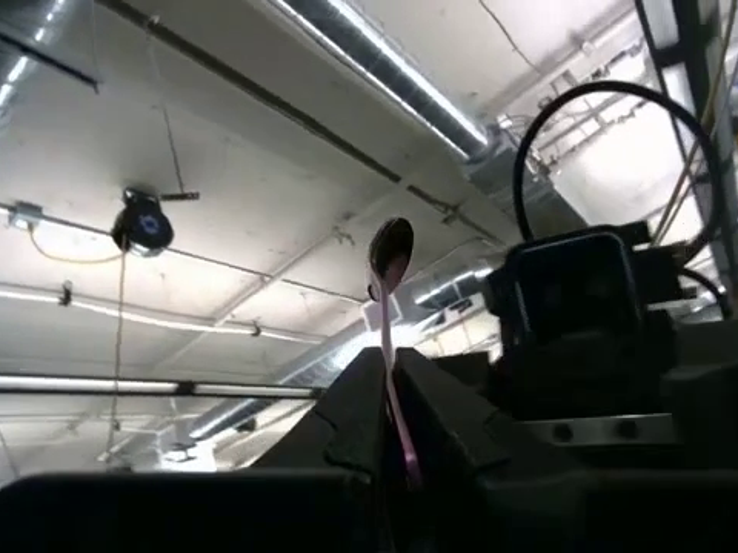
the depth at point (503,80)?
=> approx. 2.35 m
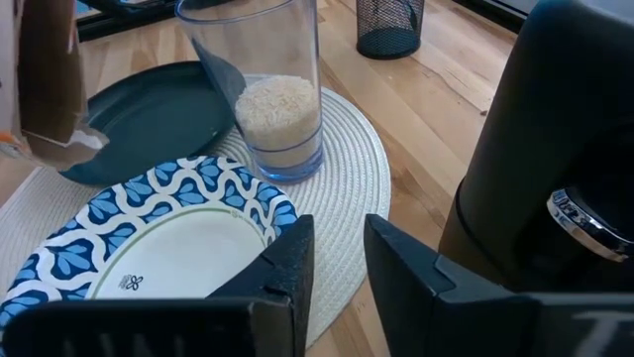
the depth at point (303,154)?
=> approx. 0.26 m
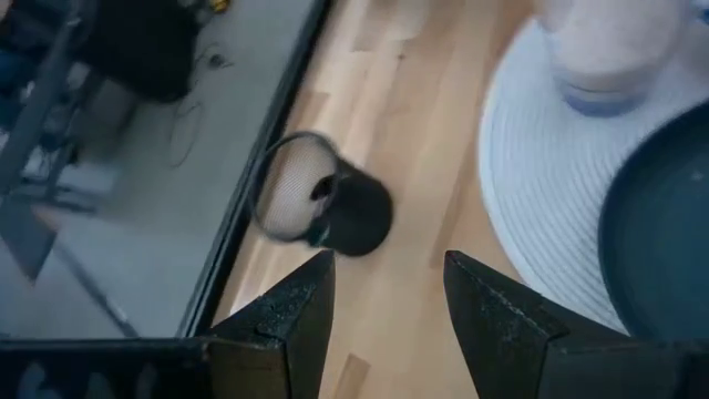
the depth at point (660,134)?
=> approx. 0.22 m
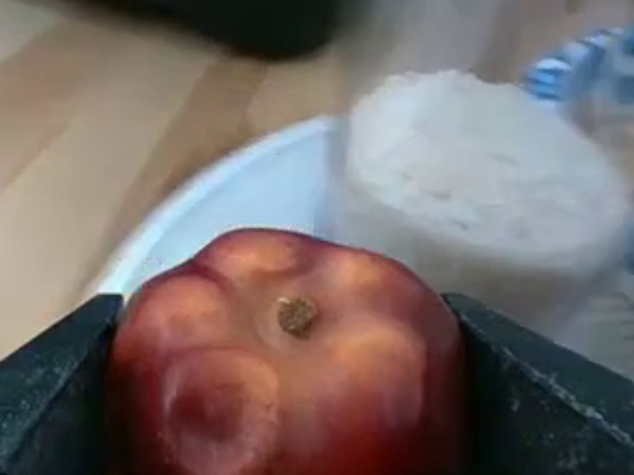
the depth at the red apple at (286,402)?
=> approx. 0.08 m
